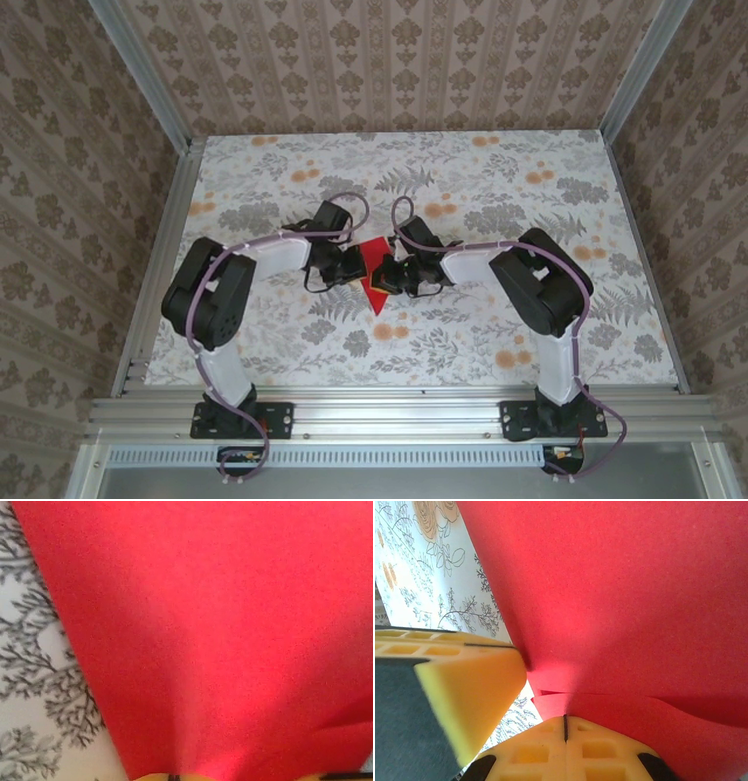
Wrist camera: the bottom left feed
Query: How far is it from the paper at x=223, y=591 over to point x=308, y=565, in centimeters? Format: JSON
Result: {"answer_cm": 2.7}
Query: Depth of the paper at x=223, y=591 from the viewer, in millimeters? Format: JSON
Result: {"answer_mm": 88}
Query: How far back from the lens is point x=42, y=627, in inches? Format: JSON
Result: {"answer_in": 2.8}
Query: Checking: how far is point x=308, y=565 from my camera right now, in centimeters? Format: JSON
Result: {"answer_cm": 10.0}
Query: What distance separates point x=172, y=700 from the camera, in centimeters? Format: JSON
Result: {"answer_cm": 8.8}
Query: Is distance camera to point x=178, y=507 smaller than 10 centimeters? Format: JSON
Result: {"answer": true}
